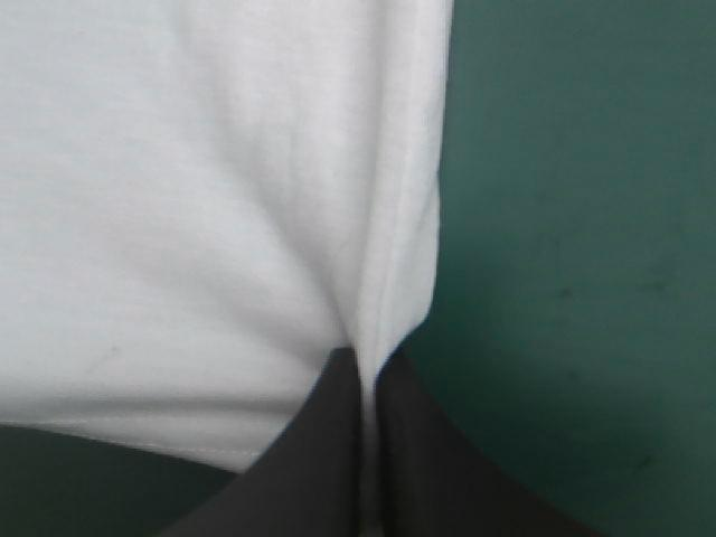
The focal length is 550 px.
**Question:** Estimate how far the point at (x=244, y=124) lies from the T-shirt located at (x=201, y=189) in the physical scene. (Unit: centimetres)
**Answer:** 1.9 cm

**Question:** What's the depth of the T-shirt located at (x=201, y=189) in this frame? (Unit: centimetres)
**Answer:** 13.5 cm

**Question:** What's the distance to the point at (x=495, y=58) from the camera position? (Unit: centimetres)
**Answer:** 13.3 cm

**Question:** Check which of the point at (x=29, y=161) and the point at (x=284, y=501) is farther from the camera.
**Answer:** the point at (x=29, y=161)

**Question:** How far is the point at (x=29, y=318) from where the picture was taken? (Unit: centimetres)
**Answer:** 13.9 cm

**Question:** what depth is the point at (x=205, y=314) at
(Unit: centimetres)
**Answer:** 13.4 cm

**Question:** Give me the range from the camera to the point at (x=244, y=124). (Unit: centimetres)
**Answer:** 13.3 cm

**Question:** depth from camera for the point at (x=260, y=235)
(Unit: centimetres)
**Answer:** 13.2 cm

